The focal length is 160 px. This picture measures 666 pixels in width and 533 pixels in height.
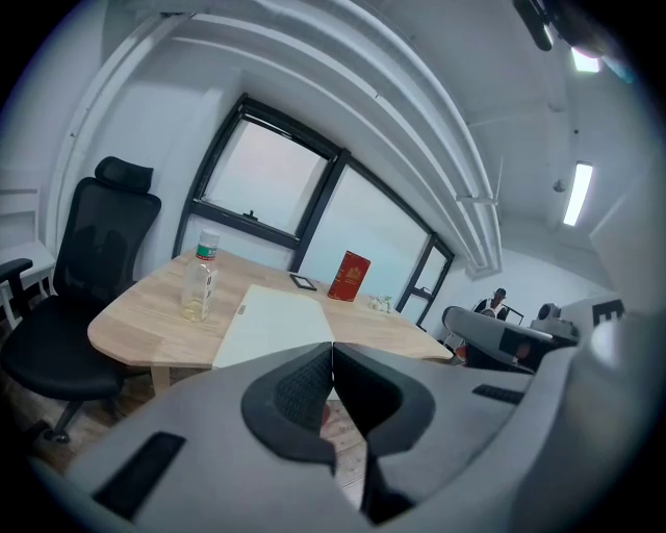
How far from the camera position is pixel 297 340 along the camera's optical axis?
12.11 inches

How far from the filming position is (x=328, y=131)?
991mm

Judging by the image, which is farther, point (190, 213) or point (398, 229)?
point (398, 229)

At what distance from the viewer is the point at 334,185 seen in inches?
47.08

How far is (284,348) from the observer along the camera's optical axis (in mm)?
272

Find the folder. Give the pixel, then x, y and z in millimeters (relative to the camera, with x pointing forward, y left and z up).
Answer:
(273,322), at (334, 134, -128)

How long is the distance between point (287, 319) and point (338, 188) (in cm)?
123.9

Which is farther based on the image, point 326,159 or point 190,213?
point 326,159

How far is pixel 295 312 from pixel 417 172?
5.093ft

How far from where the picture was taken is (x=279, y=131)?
0.920 metres

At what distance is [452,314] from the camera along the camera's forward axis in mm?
134

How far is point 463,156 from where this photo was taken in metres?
0.802

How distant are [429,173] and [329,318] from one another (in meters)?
1.538

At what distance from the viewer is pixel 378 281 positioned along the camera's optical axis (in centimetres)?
182.5

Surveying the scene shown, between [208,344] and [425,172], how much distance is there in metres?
1.815

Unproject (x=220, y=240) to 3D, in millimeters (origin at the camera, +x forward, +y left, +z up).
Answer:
(1029, 840, 187)

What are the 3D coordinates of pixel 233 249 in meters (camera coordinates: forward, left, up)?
(1.089, 0.754, 0.127)

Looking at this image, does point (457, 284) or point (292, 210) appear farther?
point (457, 284)
